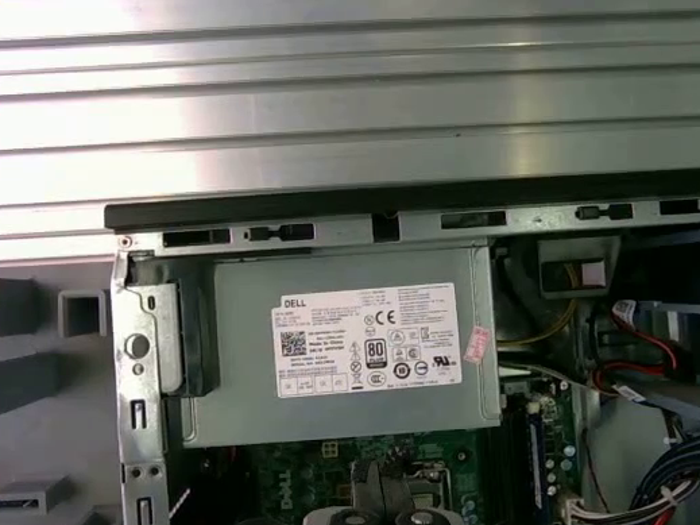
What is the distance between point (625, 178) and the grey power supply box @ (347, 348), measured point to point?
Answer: ~13.3 cm
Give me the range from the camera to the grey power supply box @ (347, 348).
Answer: Close to 22.2 cm.
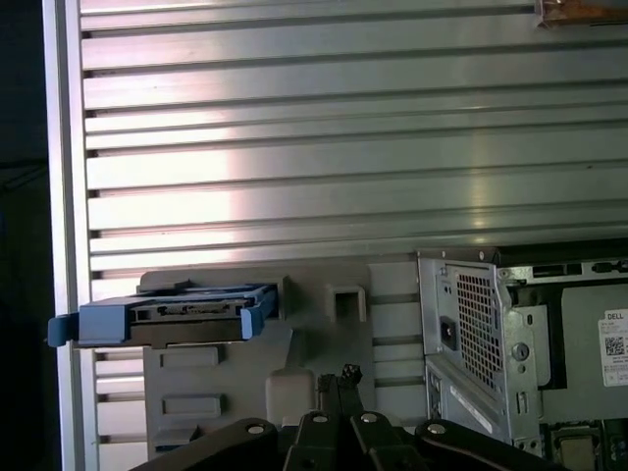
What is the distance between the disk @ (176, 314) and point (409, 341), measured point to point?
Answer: ~23.5 cm
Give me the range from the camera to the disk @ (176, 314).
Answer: Close to 22.1 cm.
